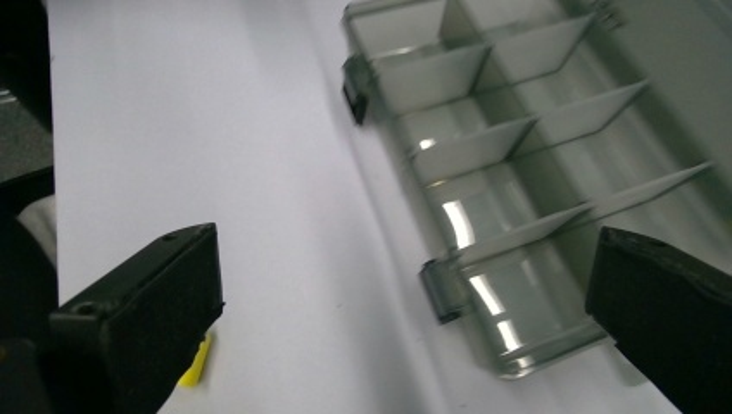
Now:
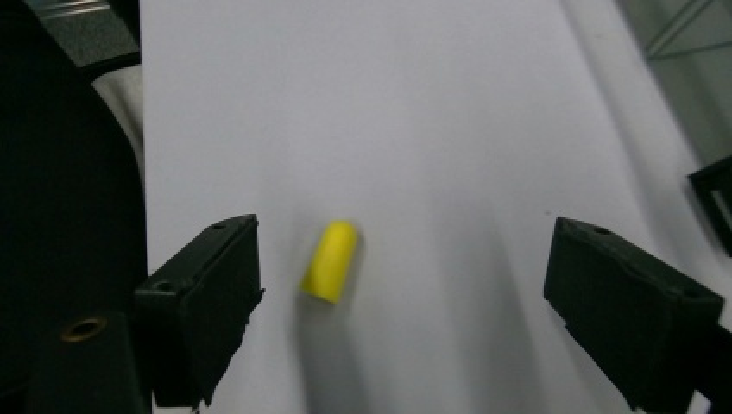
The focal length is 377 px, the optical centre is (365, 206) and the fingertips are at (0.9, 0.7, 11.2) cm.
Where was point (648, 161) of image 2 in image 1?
[405, 261]
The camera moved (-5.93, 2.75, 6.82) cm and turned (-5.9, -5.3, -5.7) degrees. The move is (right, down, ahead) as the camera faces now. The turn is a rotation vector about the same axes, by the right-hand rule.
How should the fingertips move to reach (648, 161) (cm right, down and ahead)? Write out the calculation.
Match in image 1: (405, 261)
Lens distortion: small
With the camera's turn undone = (405, 261) rotated by (5.9, 5.3, 5.7) degrees = (436, 228)
Shift in x = 436 − 648 = -212 px
Pixels from centre = 436 − 365 = 71 px
Depth = (focal length × move right − pixels from centre × move ahead) ÷ shift = (377 × (-5.93) − 71 × 6.82) ÷ (-212) = (-2235.61 − 484.22) ÷ (-212) = -2719.83 ÷ (-212) = 12.8 cm
Right of the camera = (x − centre x) × depth ÷ focal length = (648 − 365) × 12.8 ÷ 377 = 9.6 cm
Down from the camera = (y − centre y) × depth ÷ focal length = (161 − 206) × 12.8 ÷ 377 = -1.5 cm
From the fingertips = (right, down, depth) − fingertips = (9.6, -1.5, 12.8) − (0.9, 0.7, 11.2) = (8.7, -2.2, 1.6) cm
Between the fingers? no
